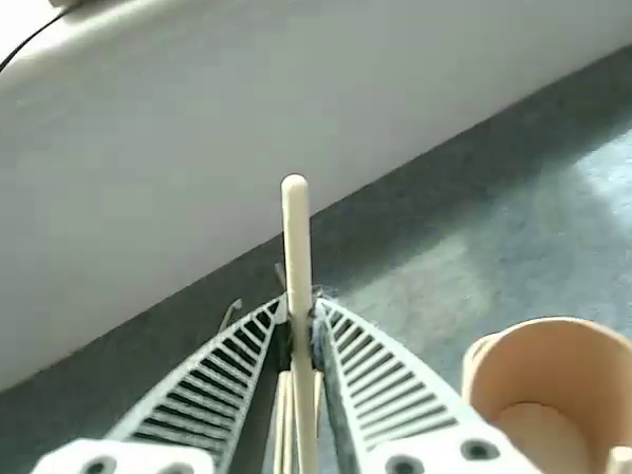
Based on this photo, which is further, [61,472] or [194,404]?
[194,404]

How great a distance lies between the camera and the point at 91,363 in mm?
467

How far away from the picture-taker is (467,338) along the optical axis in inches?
15.61

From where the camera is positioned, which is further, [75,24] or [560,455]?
[75,24]

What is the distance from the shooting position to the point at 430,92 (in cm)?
47.7

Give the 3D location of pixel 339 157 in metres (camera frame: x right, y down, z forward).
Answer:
(0.024, -0.080, 0.481)

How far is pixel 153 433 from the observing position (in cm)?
8.4

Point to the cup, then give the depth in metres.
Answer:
[554, 383], 0.238 metres

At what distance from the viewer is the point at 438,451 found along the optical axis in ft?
0.248

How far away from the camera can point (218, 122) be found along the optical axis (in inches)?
15.41

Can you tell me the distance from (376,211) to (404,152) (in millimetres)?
75

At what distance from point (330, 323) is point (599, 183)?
1.428ft

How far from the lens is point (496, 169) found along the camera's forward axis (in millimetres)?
499

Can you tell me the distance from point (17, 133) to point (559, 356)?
35.3 cm

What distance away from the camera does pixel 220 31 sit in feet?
1.108

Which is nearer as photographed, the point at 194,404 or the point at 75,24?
the point at 194,404

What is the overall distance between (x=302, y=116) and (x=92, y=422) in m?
0.330

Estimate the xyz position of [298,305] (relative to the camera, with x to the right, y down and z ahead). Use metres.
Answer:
(-0.005, 0.019, 0.133)
